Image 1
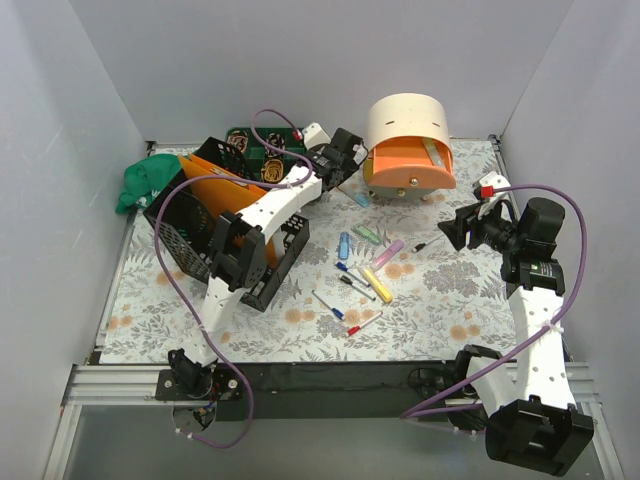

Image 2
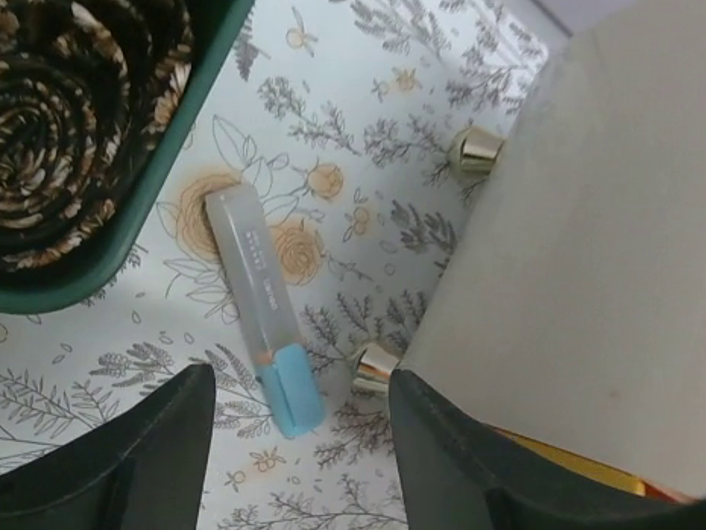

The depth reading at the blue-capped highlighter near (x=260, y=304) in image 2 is 26 cm.
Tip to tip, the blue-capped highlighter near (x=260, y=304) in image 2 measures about 11 cm.
